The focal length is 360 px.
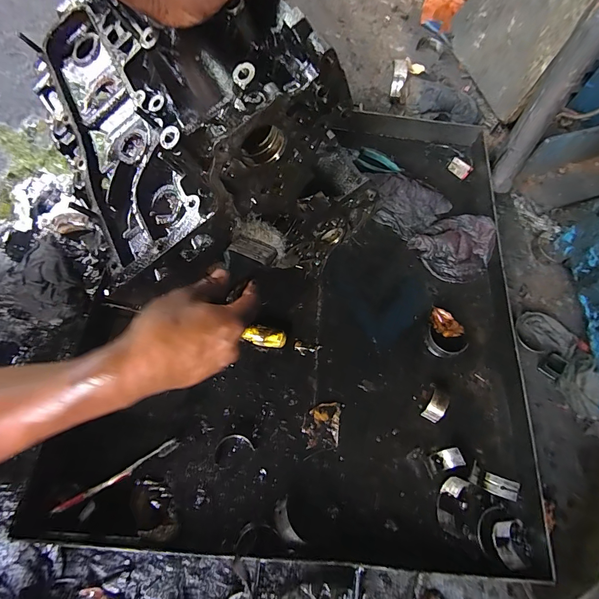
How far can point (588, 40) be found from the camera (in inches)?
21.87

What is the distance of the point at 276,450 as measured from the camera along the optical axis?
1.725 feet

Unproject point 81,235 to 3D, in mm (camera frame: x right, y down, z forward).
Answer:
(-398, -116, 653)

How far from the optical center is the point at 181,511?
488mm

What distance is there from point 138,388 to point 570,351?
0.701 m

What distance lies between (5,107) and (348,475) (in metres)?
1.015

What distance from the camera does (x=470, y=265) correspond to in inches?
26.85

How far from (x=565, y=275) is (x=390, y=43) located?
30.74 inches

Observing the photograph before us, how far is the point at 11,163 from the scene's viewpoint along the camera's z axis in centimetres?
72.1

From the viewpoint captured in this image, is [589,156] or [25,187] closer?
[25,187]

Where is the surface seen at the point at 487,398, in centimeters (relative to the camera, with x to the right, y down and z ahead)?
(30.9, 16.3, 58.6)

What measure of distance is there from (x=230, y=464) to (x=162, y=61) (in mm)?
501

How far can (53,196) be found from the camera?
0.693 meters

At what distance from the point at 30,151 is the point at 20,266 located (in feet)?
0.931

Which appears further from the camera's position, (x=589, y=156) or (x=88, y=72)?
(x=589, y=156)

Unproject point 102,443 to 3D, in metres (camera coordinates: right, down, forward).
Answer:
(-0.278, 0.204, 0.505)

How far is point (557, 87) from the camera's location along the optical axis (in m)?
0.618

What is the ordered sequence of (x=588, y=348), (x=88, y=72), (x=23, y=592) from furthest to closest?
1. (x=588, y=348)
2. (x=88, y=72)
3. (x=23, y=592)

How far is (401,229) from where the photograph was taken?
708 mm

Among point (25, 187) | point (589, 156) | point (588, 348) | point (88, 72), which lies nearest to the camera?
point (88, 72)

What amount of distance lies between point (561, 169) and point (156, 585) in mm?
1084

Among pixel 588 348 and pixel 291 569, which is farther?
pixel 588 348

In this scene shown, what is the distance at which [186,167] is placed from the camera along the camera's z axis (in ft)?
1.061
